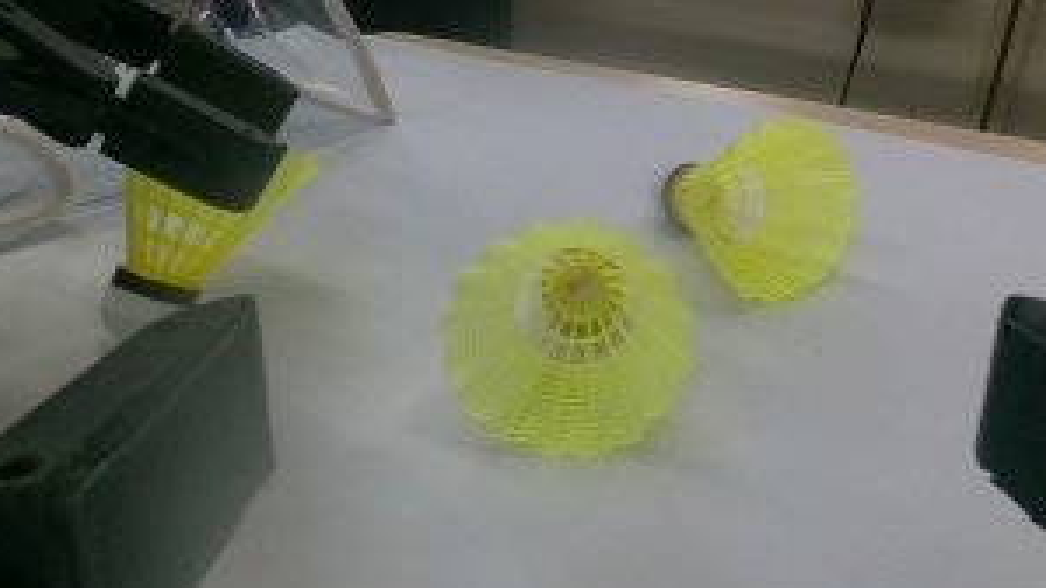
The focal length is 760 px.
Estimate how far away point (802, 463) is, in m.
0.201
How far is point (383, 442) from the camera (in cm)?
21.0
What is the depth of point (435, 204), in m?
0.349
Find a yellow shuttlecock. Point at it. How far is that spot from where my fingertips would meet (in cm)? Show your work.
Where the fingertips would meet: pixel (616, 316), depth ≈ 11.2 cm
Yellow shuttlecock: pixel (564, 327), depth ≈ 24.3 cm
Ahead = object depth − fingertip depth = 24.3 − 11.2 = 13.1 cm
Right of the fingertips ≈ -0.6 cm
Down from the fingertips ≈ 1.1 cm
Straight-line distance = √(ahead² + right² + down²) = √(13.1² + (-0.6)² + 1.1²) = 13.2 cm
